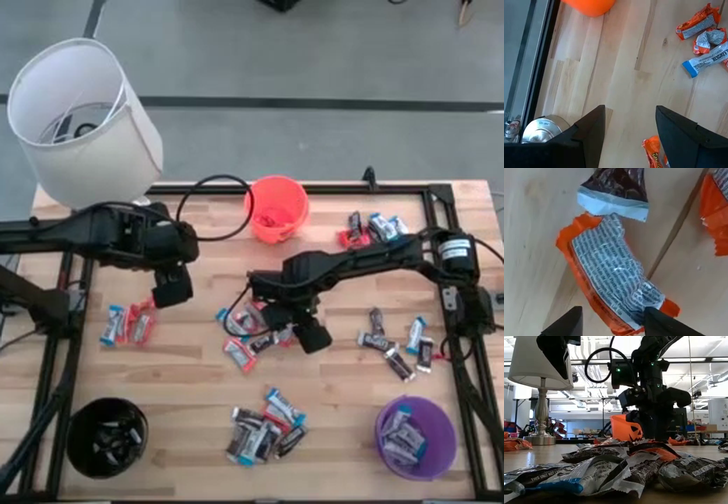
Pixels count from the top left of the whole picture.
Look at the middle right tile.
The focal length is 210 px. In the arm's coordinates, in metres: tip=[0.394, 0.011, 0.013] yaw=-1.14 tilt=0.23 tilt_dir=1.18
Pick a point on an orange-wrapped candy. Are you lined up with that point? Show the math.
Orange-wrapped candy: pixel (609, 273)
Where the gripper would land: (618, 318)
Gap right in the picture ≈ -0.004 m
Gap up in the picture ≈ 0.025 m
Picture right, in the arm's axes = (cos(yaw), sin(yaw)) = (cos(-1.14), sin(-1.14)) = (0.418, -0.909)
Picture up, in the arm's axes = (-sin(yaw), cos(yaw)) = (0.909, 0.418)
Move = gap right × picture right + gap up × picture up = -0.004 × (0.418, -0.909) + 0.025 × (0.909, 0.418) = (0.021, 0.014) m
New position = tip + move = (0.394, 0.011) + (0.021, 0.014) = (0.415, 0.025) m
Distance to move = √(0.021² + 0.014²) = 0.025 m
Lined up (within 0.02 m)? 0.025 ≥ 0.02, so no
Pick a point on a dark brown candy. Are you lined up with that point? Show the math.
Dark brown candy: pixel (615, 185)
Where the gripper would land: (618, 318)
Gap right in the picture ≈ -0.002 m
Gap up in the picture ≈ 0.061 m
Picture right, in the arm's axes = (cos(yaw), sin(yaw)) = (cos(-1.14), sin(-1.14)) = (0.418, -0.909)
Picture up, in the arm's axes = (-sin(yaw), cos(yaw)) = (0.909, 0.418)
Move = gap right × picture right + gap up × picture up = -0.002 × (0.418, -0.909) + 0.061 × (0.909, 0.418) = (0.055, 0.027) m
New position = tip + move = (0.394, 0.011) + (0.055, 0.027) = (0.449, 0.038) m
Distance to move = √(0.055² + 0.027²) = 0.061 m
Lined up (within 0.02 m)? 0.061 ≥ 0.02, so no
